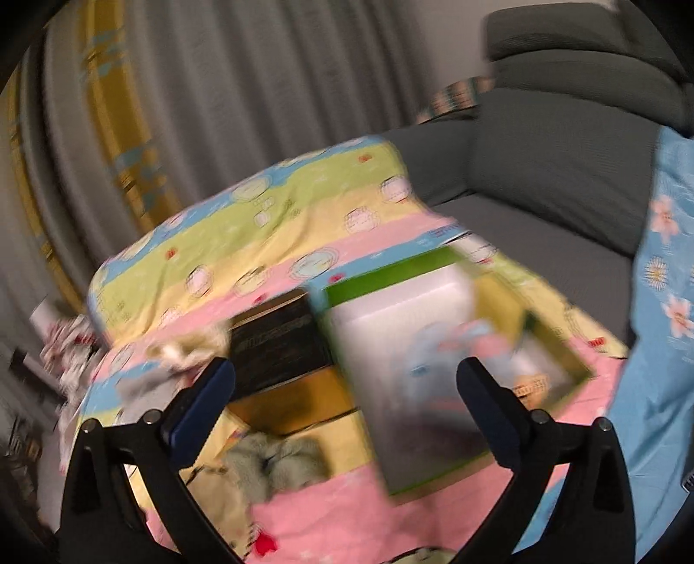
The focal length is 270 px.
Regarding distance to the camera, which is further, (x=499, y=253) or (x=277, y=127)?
(x=277, y=127)

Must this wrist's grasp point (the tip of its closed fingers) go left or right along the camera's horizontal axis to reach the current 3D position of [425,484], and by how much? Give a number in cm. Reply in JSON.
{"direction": "right", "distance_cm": 5.2}

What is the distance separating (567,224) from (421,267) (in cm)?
41.2

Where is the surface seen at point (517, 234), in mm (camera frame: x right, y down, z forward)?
(366, -109, 489)

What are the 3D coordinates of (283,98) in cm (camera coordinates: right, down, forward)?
(-26.3, -75.2, 86.3)

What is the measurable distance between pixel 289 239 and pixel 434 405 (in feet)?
1.726

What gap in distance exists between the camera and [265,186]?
646 millimetres

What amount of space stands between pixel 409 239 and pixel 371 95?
0.894 metres

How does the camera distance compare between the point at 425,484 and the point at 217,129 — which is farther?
the point at 217,129

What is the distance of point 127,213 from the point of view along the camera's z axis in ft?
2.665

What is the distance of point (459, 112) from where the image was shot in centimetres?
76.1

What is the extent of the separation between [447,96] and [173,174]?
3.576 feet

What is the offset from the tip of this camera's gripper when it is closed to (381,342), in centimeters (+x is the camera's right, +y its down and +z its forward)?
(4.2, 4.0, 21.3)

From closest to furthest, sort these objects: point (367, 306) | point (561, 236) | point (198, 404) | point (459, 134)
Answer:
point (198, 404) → point (367, 306) → point (561, 236) → point (459, 134)

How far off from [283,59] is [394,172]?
28.74 inches

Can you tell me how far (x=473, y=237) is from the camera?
49.2 cm

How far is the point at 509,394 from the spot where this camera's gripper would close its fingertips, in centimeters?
7.8

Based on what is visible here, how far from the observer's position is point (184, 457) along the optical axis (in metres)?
0.057

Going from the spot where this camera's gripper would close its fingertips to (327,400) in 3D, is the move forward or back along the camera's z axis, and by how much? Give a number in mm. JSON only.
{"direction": "forward", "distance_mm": 123}

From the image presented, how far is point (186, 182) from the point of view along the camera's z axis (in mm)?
843

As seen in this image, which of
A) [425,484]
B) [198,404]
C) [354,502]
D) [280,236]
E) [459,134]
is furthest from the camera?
[459,134]

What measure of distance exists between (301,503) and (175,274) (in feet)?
1.977

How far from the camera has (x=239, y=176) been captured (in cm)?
93.4

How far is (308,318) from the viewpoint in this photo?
0.932 ft

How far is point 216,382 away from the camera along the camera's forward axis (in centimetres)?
8.7

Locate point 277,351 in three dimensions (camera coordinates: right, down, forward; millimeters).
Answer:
(-71, 67, 255)

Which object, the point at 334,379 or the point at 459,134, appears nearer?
the point at 334,379
